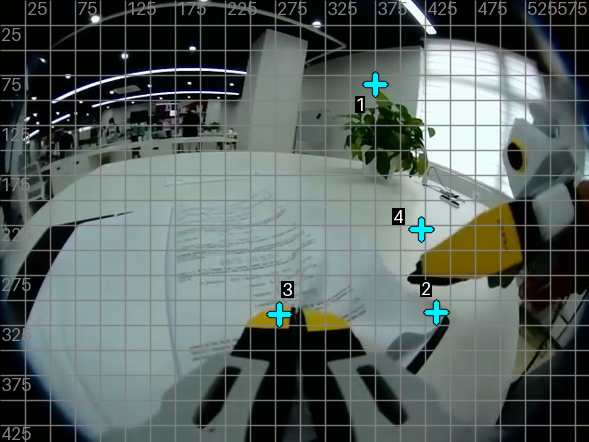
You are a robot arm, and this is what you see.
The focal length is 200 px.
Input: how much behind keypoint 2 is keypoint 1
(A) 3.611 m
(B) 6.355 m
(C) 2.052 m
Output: C
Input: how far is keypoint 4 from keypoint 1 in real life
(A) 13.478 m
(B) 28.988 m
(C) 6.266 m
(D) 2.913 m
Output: D
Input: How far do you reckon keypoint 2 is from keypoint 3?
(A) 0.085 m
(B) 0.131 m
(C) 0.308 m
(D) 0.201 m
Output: B
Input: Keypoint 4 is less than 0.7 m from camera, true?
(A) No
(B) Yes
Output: B
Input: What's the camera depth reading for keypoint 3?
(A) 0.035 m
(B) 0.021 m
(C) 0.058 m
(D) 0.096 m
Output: D
